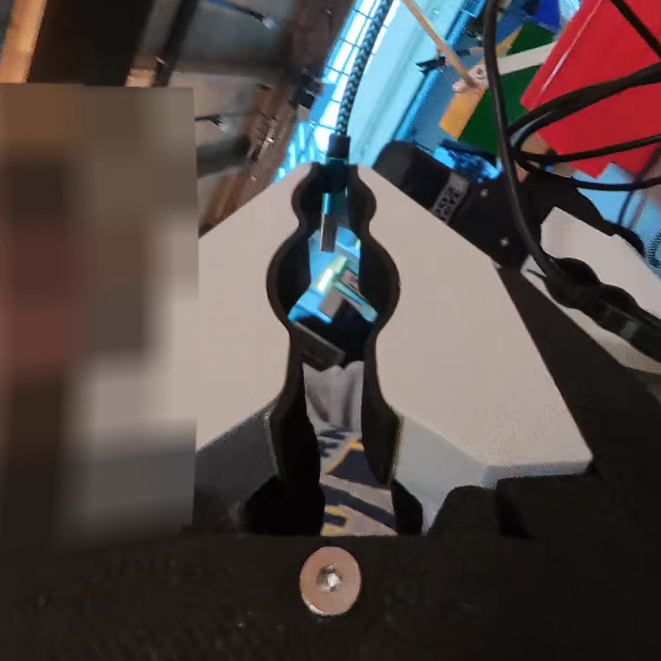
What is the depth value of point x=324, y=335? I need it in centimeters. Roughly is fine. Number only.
300
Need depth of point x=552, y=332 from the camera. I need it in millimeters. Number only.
84
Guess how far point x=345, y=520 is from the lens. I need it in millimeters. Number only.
360
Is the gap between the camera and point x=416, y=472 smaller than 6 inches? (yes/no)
Yes
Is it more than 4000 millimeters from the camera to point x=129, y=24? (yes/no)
No
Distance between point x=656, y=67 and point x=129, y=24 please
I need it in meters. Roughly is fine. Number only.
2.92
